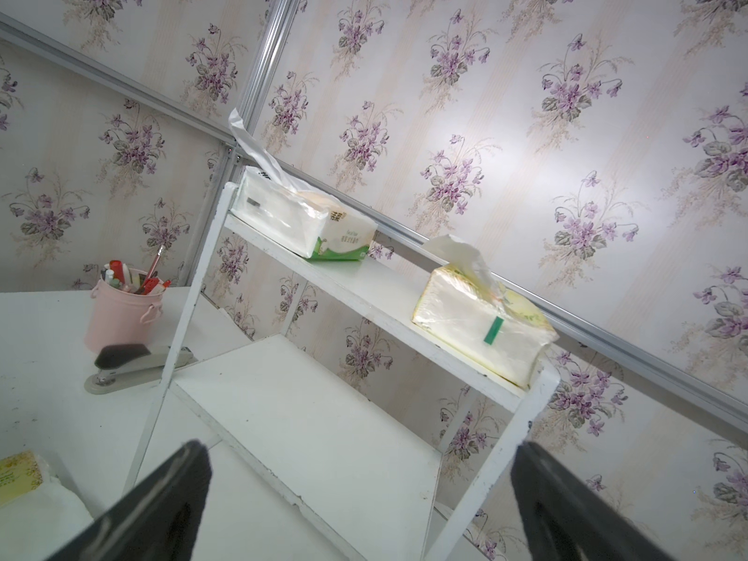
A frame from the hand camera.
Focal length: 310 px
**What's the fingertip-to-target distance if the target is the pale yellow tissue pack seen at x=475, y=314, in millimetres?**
160 mm

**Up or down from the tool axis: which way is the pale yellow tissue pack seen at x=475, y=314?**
down

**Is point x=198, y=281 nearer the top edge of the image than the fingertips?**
yes

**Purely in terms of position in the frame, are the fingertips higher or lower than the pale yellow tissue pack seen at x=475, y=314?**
lower

